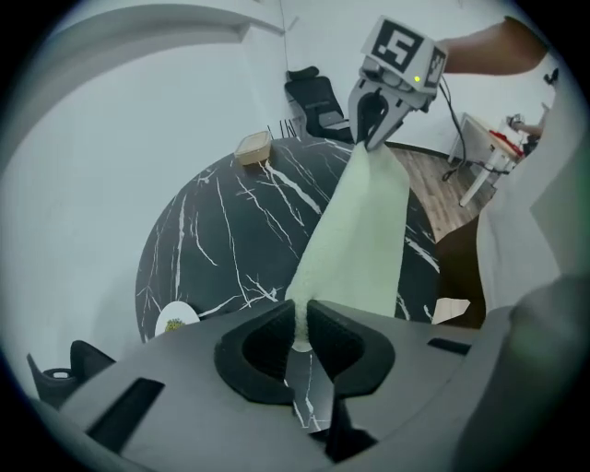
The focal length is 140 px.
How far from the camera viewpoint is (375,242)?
189 millimetres

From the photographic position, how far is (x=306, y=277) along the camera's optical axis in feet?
0.393

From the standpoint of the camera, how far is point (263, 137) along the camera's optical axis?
0.415m

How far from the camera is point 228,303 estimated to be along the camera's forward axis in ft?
0.676

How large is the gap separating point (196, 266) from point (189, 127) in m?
0.667

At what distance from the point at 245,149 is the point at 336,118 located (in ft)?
4.242

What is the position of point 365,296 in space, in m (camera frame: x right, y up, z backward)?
(0.085, -0.076, -0.152)

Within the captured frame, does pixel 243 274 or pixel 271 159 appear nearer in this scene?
pixel 243 274

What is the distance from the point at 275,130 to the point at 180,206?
1.124 m

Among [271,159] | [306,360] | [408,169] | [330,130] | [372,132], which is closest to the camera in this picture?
[306,360]

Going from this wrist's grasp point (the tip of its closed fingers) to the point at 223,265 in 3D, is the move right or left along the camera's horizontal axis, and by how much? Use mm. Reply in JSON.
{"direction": "left", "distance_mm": 147}

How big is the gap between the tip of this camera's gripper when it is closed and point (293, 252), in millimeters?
126

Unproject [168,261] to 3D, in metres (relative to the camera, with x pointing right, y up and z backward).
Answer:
(-0.331, -0.068, -0.280)

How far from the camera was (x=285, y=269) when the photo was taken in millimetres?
220

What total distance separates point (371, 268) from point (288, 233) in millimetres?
151

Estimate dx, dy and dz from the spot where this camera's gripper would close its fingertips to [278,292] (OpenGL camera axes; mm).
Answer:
(-35, -35, -92)

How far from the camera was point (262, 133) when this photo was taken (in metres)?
0.442

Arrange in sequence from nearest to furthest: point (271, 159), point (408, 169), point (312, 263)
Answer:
point (312, 263) → point (271, 159) → point (408, 169)

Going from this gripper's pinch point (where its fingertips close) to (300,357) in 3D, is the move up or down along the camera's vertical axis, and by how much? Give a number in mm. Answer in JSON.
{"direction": "down", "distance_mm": 112}

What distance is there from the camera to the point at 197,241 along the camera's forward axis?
28.9 cm

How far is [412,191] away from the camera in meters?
0.250

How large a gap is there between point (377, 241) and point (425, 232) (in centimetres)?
11.6

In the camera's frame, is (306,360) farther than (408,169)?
No

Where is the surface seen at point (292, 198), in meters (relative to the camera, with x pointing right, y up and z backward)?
(-0.008, 0.079, -0.296)

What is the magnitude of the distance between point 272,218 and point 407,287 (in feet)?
0.869

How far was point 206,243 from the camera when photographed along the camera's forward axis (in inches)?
11.06

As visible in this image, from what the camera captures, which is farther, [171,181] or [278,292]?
[171,181]
